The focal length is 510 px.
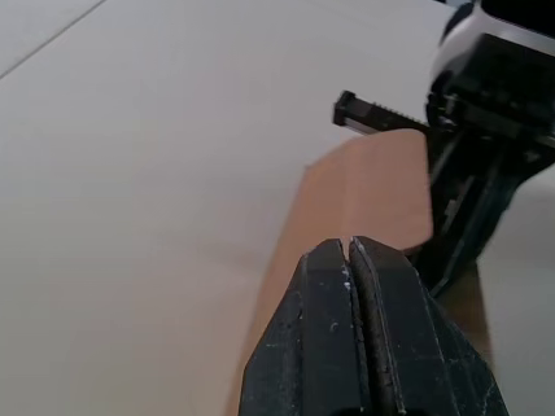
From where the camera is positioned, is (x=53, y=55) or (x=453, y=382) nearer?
(x=453, y=382)

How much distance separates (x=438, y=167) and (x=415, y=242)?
58mm

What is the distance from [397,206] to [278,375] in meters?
0.076

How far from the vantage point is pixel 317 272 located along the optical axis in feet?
0.250

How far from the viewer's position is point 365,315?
2.76 inches

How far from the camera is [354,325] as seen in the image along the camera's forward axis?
0.067 meters

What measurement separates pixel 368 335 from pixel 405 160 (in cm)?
8.4

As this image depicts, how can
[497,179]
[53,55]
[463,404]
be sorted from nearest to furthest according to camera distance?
[463,404] → [497,179] → [53,55]

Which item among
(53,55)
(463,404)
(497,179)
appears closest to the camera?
(463,404)

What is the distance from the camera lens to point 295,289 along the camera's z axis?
0.254ft

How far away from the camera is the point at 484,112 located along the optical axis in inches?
6.32

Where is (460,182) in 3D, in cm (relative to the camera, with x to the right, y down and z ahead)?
(6.0, -0.8, 16.2)

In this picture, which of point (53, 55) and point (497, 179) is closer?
point (497, 179)

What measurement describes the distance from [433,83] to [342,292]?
12.5 cm

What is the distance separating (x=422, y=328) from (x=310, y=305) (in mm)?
15

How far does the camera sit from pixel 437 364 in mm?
61

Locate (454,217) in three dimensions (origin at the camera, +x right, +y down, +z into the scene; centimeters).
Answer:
(5.6, 0.3, 15.9)

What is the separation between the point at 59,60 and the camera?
332 millimetres

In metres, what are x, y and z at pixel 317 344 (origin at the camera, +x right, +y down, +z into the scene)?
(0.005, 0.017, 0.063)

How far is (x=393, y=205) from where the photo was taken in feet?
0.425

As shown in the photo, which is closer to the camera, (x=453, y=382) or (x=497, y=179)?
(x=453, y=382)

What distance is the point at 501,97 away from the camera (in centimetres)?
15.9
